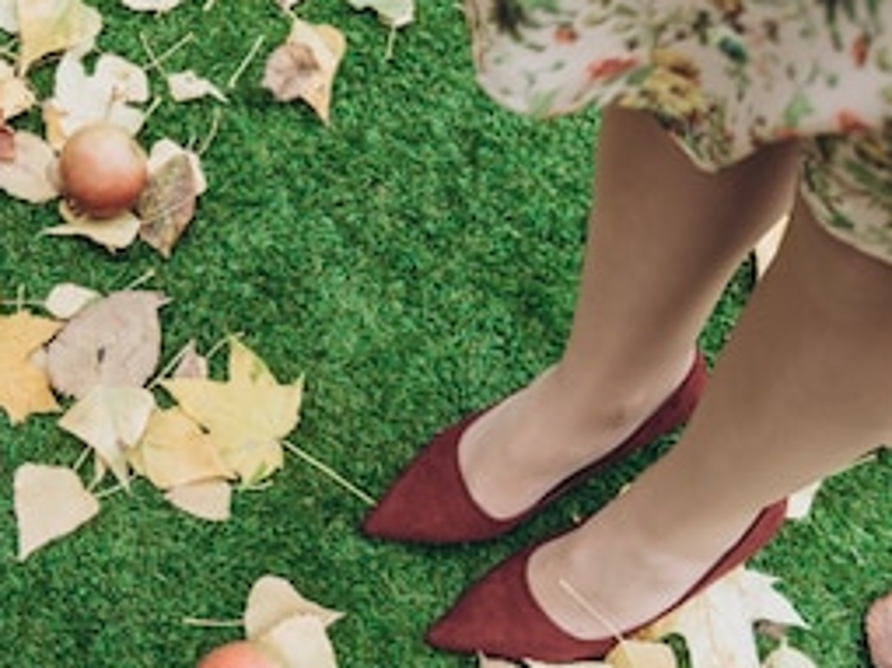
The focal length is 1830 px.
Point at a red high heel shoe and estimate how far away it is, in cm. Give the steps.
Location: (540, 634)
Opposite edges: (432, 645), (785, 519)
Size in the image = sqrt((785 - 432)^2 + (645 - 519)^2) = 375 px
Actual size: about 24.1 cm
Depth = focal length * actual size / size in the image = 1830 * 24.1 / 375 = 117.6 cm
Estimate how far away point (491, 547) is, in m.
1.219
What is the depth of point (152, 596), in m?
1.198
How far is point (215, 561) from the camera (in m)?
1.207
